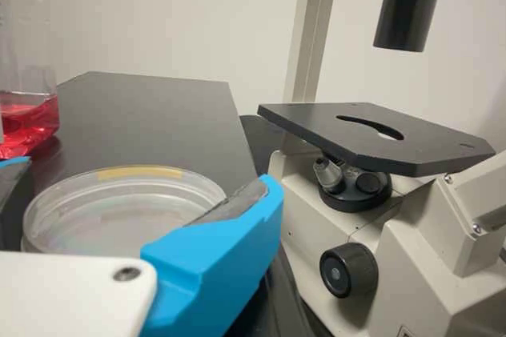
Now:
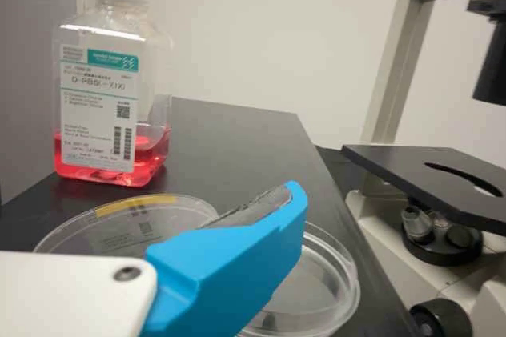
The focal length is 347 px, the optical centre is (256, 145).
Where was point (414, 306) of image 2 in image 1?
[324, 253]
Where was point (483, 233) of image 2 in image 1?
[391, 177]
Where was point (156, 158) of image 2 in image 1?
[40, 129]
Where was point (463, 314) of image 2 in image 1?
[368, 254]
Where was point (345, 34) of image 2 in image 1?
[277, 0]
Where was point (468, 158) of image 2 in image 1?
[381, 110]
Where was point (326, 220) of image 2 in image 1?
[226, 176]
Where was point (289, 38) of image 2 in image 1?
[221, 6]
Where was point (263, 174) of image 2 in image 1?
[171, 138]
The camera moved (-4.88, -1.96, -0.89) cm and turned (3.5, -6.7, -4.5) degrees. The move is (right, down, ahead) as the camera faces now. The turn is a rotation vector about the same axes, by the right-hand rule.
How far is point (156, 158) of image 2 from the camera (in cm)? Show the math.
In image 1: (40, 129)
Lens distortion: small
Without the rotation = (40, 129) rotated by (-3.5, 6.7, 4.5) degrees = (94, 136)
Disparity in x = 94 - 156 = -62 px
Pixels from centre = 94 - 256 = -162 px
Depth = (focal length * move right - pixels from centre * move ahead) / disparity = (347 * (-4.88) - (-162) * (-0.89)) / (-62) = (-1693.36 - 144.18) / (-62) = -1837.54 / (-62) = 29.6 cm
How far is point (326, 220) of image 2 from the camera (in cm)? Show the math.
In image 1: (226, 176)
Lens distortion: small
Without the rotation = (226, 176) rotated by (-3.5, 6.7, 4.5) degrees = (263, 196)
Disparity in x = 263 - 326 = -63 px
Pixels from centre = 263 - 256 = 7 px
Depth = (focal length * move right - pixels from centre * move ahead) / disparity = (347 * (-4.88) - 7 * (-0.89)) / (-63) = (-1693.36 - (-6.23)) / (-63) = -1687.13 / (-63) = 26.8 cm
